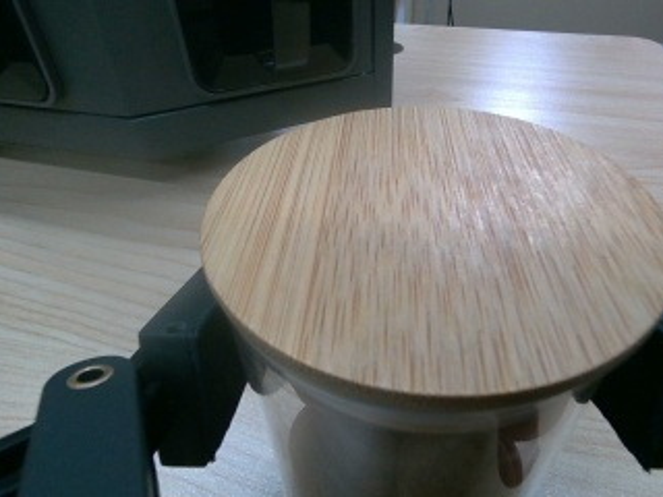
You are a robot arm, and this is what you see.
farther object (the point at column 347, row 88 | the point at column 50, row 63): the point at column 347, row 88
viewer distance to the point at column 30, row 81: 17.7 cm
the point at column 181, row 71 range from camera: 17.3 cm
the point at column 131, row 174 distance from lens: 20.7 cm
farther from camera (the point at column 5, row 152 vs the point at column 185, row 133): the point at column 5, row 152
